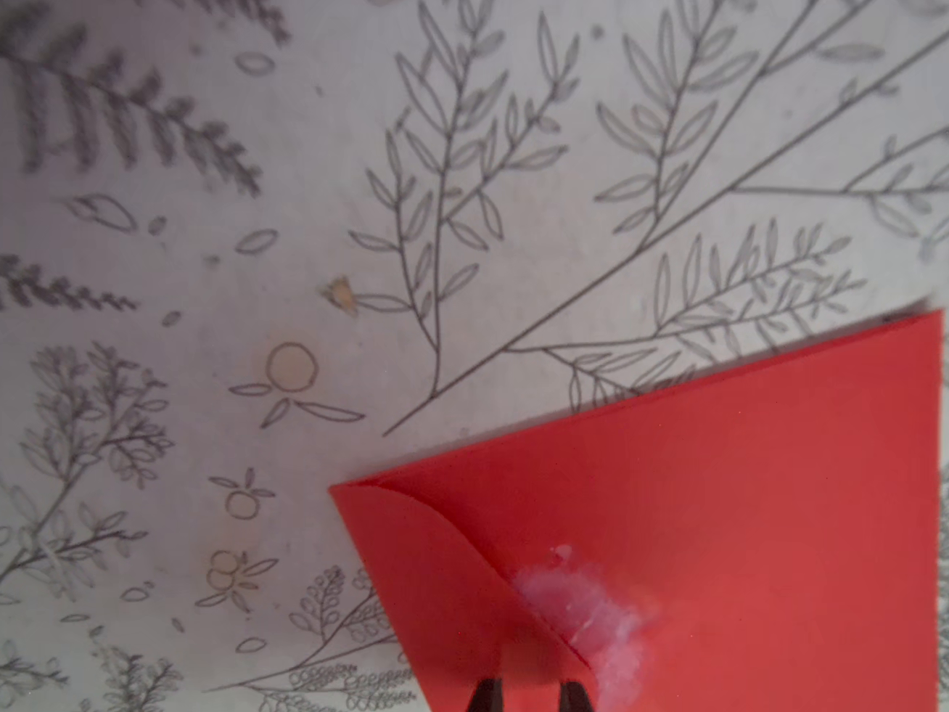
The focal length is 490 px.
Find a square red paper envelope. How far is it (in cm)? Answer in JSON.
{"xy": [693, 537], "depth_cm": 9.2}
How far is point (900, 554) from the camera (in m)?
0.094
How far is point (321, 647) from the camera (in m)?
0.098
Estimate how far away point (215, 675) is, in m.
0.100
